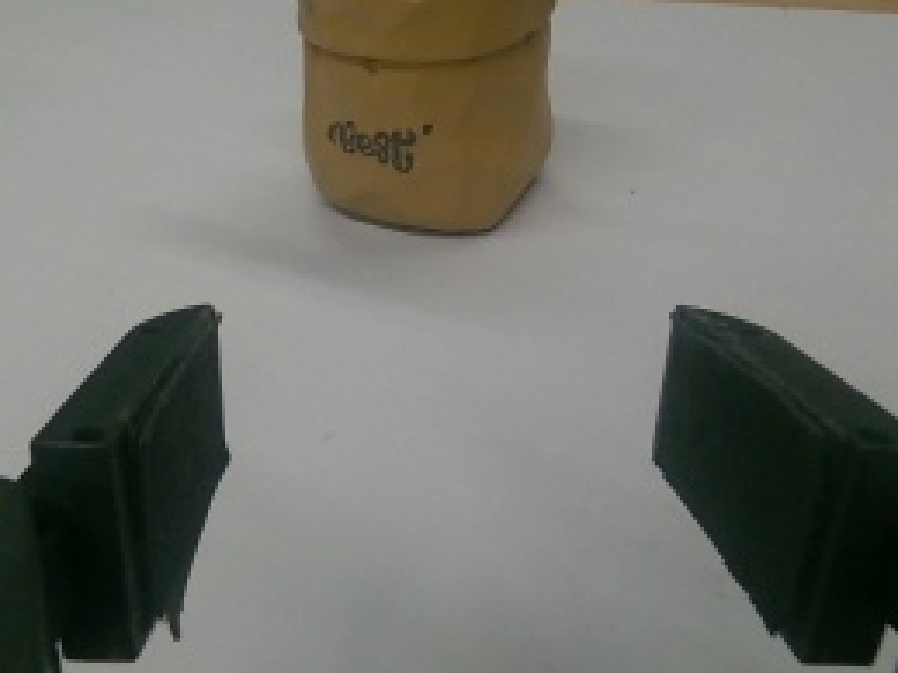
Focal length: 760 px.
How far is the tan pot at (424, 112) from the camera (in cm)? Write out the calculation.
True span ≈ 7.3 cm
Opposite edges: (306, 79), (546, 79)
Span in pixels = 546 - 306 = 240 px
Distance = focal length * true span / span in pixels = 760 * 7.3 / 240 = 23.1 cm
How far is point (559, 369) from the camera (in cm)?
19.6
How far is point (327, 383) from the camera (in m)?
0.203
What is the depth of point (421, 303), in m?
0.224
